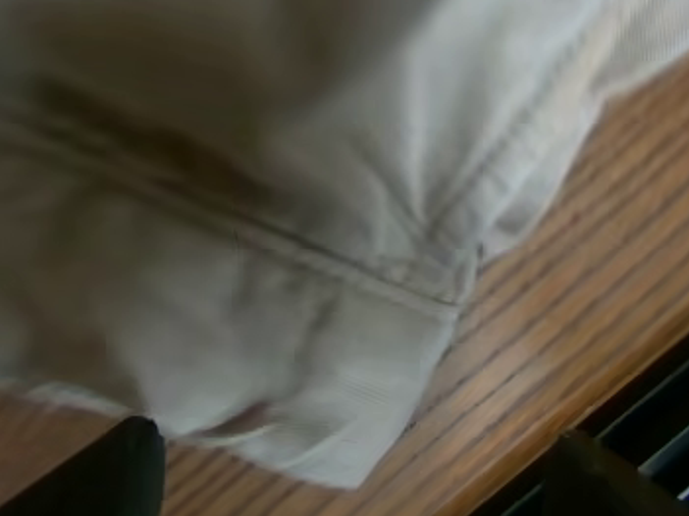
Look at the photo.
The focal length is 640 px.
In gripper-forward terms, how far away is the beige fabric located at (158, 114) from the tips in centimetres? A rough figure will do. 2
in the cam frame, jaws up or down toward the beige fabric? up
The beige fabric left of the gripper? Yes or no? yes
